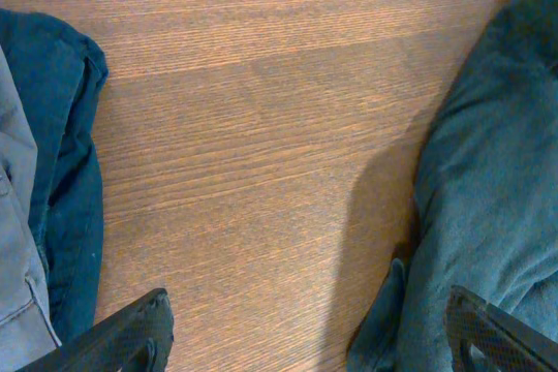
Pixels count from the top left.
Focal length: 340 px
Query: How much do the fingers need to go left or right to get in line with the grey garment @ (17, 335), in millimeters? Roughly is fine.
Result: 129 left
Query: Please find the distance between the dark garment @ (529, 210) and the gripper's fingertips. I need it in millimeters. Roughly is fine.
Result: 246
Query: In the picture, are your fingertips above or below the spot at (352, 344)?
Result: above
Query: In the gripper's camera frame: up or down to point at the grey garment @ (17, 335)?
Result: down
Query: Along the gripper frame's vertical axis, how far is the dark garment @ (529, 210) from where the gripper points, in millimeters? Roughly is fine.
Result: 62 down
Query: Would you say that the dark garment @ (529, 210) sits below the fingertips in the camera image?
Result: no
